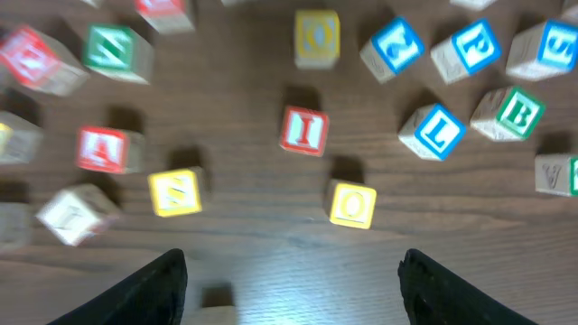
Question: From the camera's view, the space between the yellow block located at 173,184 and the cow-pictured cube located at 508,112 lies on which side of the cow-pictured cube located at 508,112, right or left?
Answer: left

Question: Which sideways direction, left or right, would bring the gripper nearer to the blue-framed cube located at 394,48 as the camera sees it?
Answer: right

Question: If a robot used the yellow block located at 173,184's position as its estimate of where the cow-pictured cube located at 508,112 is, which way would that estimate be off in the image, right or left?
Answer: left

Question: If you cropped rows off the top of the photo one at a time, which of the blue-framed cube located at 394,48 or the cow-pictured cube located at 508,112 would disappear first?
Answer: the blue-framed cube

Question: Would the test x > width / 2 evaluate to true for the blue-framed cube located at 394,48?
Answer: yes

